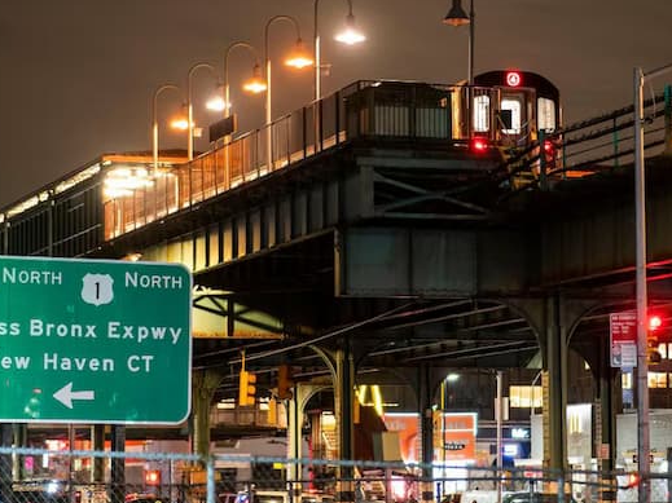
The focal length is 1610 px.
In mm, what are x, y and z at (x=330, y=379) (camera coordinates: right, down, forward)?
(-229, 5655, 71208)

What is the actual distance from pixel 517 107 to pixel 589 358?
605 inches

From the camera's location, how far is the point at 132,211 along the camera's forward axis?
5404cm

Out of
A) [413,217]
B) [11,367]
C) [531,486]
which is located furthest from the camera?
[413,217]

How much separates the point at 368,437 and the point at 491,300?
52.5ft

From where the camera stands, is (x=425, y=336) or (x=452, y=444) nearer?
(x=425, y=336)

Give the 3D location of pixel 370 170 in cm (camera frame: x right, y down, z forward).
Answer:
(76, -178, 3528)

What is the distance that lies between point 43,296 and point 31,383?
3.01ft

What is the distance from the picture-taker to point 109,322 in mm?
16889

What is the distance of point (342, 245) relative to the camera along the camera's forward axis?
3591cm

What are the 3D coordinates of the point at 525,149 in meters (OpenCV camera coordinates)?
(3.94, -2.13, 33.59)

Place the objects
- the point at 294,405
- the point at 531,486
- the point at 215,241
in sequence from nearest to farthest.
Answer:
the point at 531,486 < the point at 215,241 < the point at 294,405

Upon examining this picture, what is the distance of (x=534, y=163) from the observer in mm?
37377

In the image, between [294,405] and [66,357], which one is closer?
[66,357]

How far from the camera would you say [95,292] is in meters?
17.0

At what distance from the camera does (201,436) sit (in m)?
63.2

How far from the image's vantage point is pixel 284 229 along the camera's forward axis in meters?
40.0

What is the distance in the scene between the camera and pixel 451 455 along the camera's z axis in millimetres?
63320

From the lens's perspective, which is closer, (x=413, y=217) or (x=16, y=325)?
(x=16, y=325)

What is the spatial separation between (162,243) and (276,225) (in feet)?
34.6

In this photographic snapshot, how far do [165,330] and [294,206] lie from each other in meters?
22.7

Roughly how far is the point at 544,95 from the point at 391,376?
3240 cm

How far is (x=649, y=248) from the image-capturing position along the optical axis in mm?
31591
